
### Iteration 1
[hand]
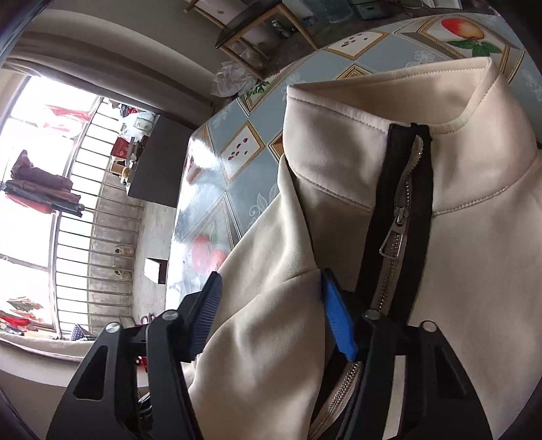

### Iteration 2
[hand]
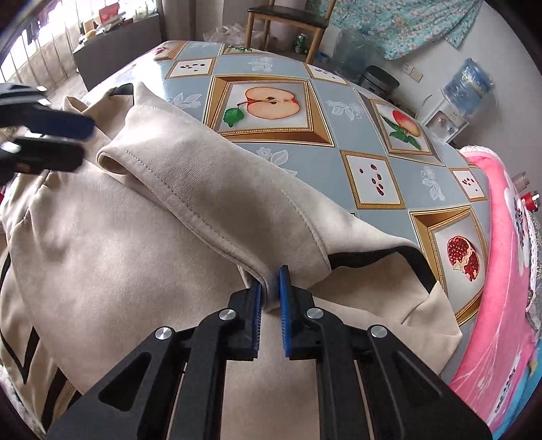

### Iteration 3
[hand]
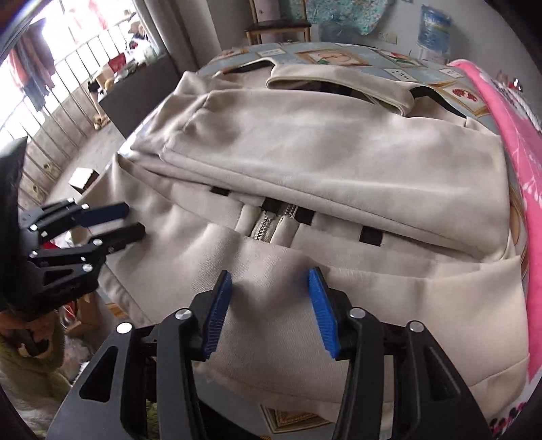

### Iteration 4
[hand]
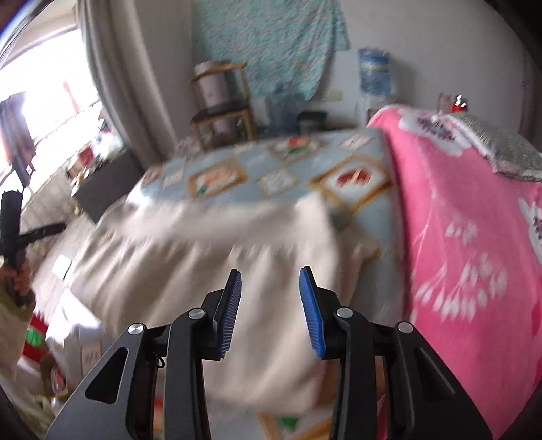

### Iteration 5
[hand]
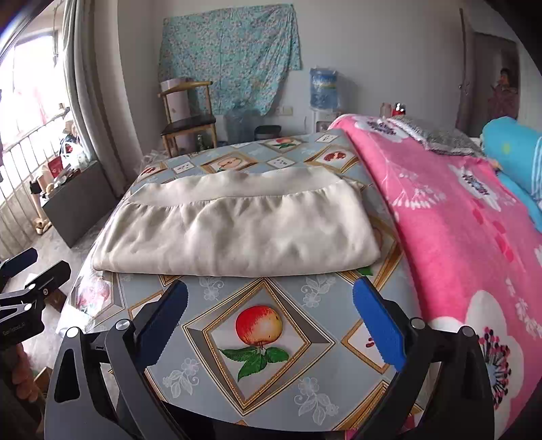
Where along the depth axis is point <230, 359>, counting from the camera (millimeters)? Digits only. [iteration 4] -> 158
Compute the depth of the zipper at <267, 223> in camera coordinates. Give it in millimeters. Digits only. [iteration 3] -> 160
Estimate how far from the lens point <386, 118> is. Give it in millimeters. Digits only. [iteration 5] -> 764
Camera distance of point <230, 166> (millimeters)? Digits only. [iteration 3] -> 165
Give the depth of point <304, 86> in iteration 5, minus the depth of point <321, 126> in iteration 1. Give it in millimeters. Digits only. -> 1527
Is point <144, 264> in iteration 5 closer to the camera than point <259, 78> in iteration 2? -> Nope
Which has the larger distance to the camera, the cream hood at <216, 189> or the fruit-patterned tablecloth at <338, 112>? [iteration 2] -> fruit-patterned tablecloth
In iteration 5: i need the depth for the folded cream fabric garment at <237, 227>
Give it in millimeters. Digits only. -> 328
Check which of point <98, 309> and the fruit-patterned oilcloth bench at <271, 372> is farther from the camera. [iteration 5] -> point <98, 309>
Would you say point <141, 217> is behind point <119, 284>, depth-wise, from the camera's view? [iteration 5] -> Yep
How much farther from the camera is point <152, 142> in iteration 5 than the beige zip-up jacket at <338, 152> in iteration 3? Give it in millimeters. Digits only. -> 1404
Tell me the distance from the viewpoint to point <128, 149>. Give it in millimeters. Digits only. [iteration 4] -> 1265
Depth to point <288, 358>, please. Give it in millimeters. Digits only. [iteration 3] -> 112
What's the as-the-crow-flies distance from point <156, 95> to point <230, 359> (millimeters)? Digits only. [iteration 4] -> 1803
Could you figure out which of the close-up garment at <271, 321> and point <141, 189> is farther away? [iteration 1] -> point <141, 189>
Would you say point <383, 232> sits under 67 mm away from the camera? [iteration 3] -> Nope
